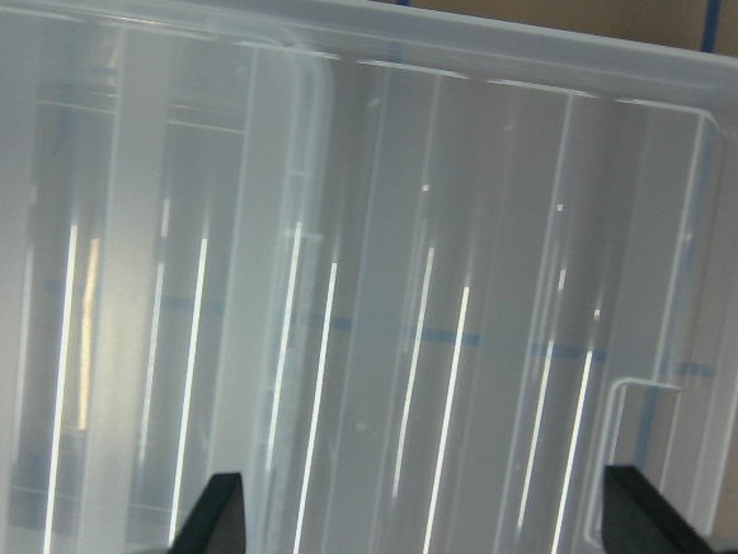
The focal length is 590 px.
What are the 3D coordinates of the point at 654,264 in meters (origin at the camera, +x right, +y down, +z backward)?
(0.225, -0.009, -0.462)

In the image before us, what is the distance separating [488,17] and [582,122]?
0.11 m

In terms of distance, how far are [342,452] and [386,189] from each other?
212 millimetres

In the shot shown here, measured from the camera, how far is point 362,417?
47.3 cm

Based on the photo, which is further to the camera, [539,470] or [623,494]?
[539,470]

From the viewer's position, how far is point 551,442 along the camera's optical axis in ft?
1.56

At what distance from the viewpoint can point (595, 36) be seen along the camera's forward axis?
1.454ft

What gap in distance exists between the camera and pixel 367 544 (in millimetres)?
485

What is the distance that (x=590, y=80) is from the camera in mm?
447

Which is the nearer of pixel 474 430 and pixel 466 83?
pixel 466 83

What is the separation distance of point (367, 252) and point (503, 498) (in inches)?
9.02

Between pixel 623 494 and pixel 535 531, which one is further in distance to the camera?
pixel 535 531

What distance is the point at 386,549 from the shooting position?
1.592ft

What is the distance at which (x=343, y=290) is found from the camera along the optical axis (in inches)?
18.19

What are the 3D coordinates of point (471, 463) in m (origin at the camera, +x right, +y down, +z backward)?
(0.083, 0.150, -0.478)

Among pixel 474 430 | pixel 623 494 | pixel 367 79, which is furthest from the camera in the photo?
pixel 474 430

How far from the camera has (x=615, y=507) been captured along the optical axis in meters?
0.14

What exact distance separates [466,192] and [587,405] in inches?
7.76

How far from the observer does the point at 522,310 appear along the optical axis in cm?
46.5

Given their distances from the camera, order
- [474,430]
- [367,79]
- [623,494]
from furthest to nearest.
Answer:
[474,430], [367,79], [623,494]

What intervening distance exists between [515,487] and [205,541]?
412 millimetres

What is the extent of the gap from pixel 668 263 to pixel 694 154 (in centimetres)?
8.7

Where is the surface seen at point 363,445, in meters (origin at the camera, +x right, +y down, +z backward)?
(-0.004, 0.135, -0.475)
